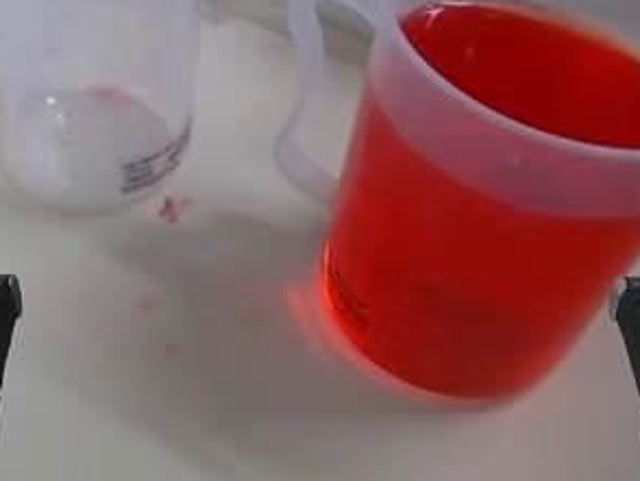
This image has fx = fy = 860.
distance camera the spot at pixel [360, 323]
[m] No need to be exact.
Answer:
0.25 metres
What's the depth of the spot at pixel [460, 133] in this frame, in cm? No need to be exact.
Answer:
19 centimetres
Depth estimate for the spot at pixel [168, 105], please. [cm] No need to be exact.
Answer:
27 centimetres
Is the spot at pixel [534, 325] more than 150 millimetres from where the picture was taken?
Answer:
Yes
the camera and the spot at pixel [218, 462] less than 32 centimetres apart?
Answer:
Yes
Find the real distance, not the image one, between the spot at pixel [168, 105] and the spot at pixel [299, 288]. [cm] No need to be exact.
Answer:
7 centimetres
